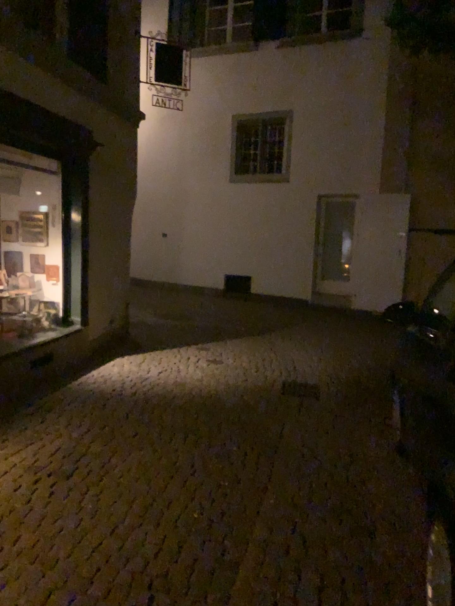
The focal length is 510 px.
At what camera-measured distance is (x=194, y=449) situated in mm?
3512

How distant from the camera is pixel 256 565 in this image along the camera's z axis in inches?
91.7

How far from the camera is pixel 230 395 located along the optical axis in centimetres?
474

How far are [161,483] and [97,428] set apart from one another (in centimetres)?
91

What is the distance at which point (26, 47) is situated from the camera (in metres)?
4.18

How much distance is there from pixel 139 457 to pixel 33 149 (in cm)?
272

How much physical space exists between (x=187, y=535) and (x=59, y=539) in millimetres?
610

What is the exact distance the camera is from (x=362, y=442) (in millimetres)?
3758

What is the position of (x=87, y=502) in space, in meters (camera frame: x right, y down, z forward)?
(-0.75, 1.11, 2.74)

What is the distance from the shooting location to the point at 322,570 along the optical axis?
2307 mm

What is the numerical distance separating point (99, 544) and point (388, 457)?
2042 millimetres

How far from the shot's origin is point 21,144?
4145mm

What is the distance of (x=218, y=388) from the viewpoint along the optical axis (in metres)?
4.92

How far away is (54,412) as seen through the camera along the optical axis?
395cm

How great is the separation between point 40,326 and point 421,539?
3785 mm

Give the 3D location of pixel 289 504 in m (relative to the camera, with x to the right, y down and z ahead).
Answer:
(0.35, 1.18, 2.88)

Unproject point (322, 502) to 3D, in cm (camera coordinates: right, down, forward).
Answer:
(55, 118, 290)
